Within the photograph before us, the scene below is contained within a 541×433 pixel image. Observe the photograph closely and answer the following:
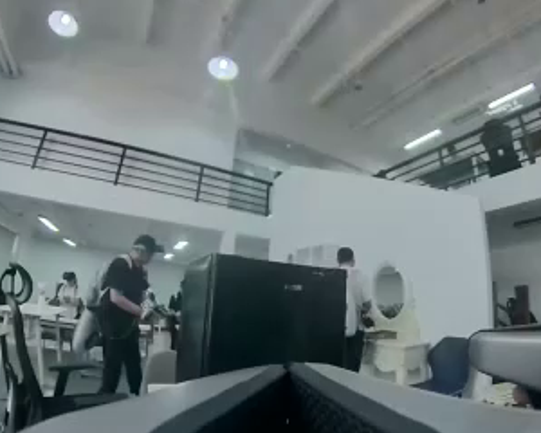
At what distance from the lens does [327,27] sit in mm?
4942

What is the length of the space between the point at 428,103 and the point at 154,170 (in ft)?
22.133

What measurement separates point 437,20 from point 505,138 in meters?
2.864

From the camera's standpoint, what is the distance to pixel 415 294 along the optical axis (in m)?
2.491

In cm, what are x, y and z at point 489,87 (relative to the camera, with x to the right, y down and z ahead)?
(531.7, -324.8, 519.5)

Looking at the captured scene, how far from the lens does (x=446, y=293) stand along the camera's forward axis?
2.207 m

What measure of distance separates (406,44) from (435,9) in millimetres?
979

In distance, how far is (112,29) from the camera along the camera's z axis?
4.704 m

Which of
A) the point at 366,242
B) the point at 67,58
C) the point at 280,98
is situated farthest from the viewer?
the point at 280,98

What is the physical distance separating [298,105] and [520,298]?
20.837 feet

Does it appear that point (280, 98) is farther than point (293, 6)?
Yes

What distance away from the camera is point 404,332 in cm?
242.8

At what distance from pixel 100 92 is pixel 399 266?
19.817 ft

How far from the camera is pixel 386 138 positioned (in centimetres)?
766.6

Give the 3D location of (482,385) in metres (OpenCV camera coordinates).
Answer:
(1.773, 1.424, 1.682)

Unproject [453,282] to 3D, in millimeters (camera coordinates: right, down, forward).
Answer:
(1685, 604, 2164)

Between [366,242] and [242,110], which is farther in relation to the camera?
[242,110]

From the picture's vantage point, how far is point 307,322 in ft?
2.335

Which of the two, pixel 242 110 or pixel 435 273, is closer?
pixel 435 273

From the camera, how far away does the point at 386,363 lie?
2.167 meters

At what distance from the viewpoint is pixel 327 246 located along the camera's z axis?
3.559 m

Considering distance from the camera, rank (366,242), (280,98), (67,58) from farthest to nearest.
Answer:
(280,98) → (67,58) → (366,242)

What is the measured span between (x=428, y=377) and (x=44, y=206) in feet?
20.735
